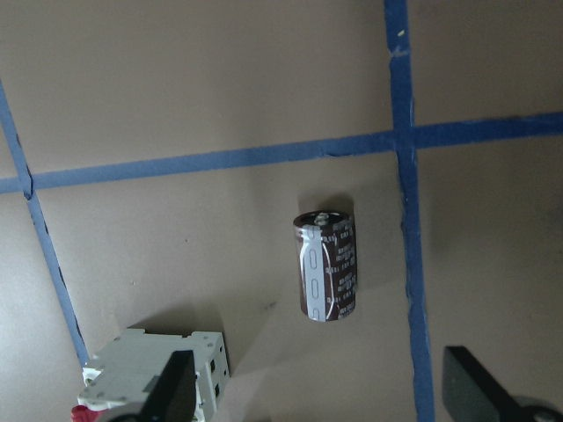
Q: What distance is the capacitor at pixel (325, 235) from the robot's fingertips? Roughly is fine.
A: 2 in
